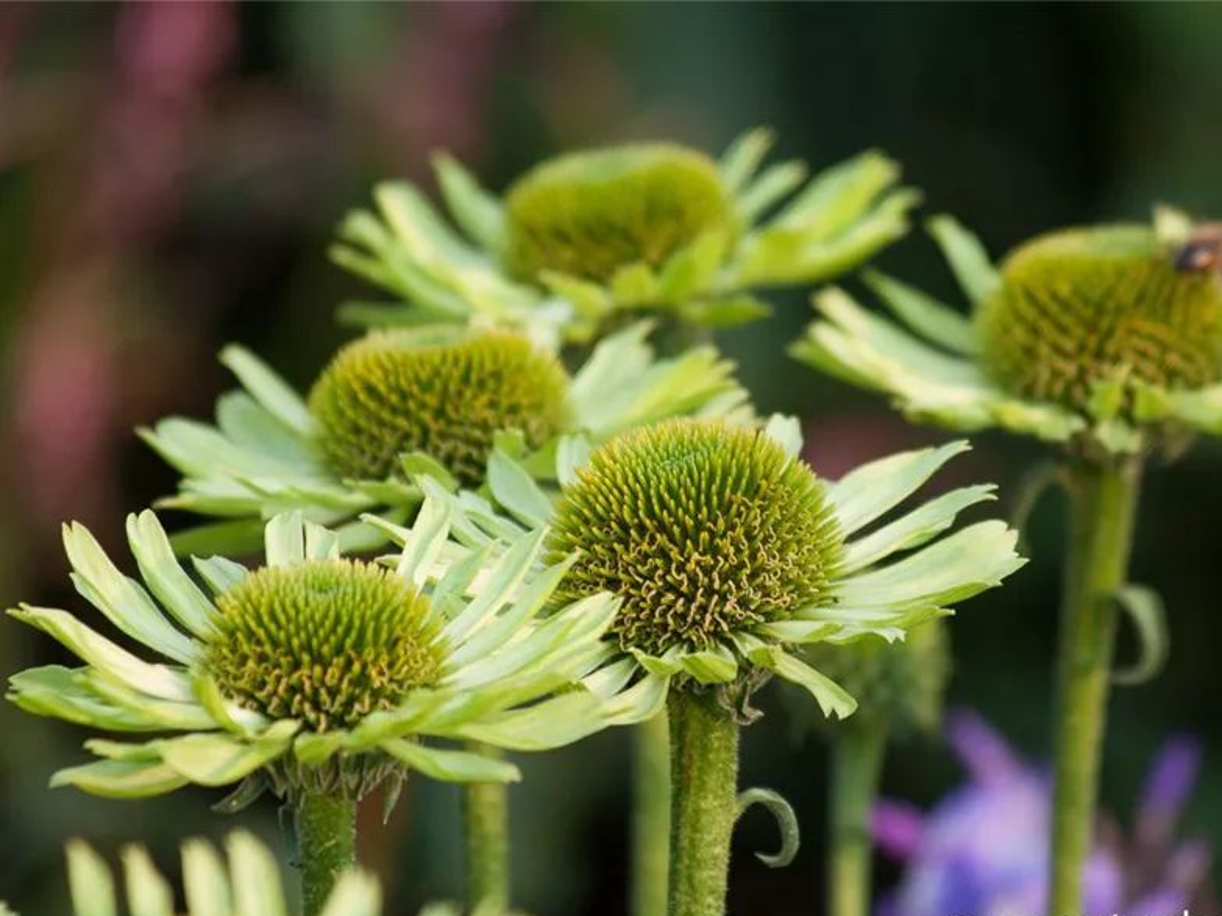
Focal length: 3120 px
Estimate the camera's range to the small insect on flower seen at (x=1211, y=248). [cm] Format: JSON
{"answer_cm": 50}
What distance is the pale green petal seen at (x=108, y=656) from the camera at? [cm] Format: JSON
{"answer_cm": 38}
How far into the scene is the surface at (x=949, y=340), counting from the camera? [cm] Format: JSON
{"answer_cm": 53}
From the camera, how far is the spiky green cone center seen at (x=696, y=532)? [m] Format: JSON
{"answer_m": 0.41}
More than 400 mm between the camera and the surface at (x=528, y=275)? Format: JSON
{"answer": true}
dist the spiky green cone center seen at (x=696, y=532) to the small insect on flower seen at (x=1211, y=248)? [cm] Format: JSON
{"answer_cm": 14}
